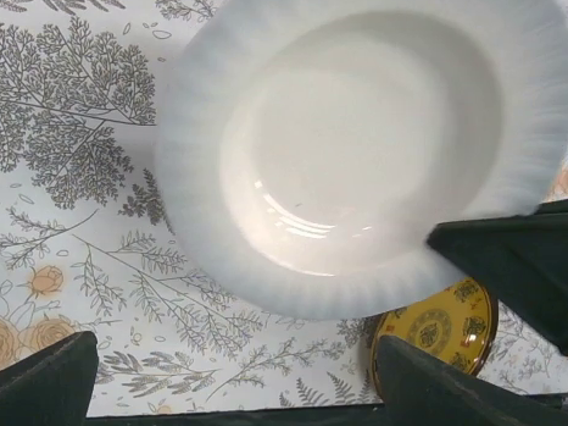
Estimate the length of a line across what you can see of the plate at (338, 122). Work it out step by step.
Actual span ≈ 18.2 cm
Edges: (156, 153), (563, 153)
Apparent span = 563 - 156 = 407 px
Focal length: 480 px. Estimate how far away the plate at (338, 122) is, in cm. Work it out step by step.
Distance = focal length · actual span / apparent span = 480 · 18.2 / 407 = 21.5 cm
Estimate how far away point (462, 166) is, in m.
0.23
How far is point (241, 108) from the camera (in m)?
0.20
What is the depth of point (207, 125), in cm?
19.4
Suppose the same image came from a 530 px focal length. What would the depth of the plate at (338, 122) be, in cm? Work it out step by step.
Distance = focal length · actual span / apparent span = 530 · 18.2 / 407 = 23.7 cm
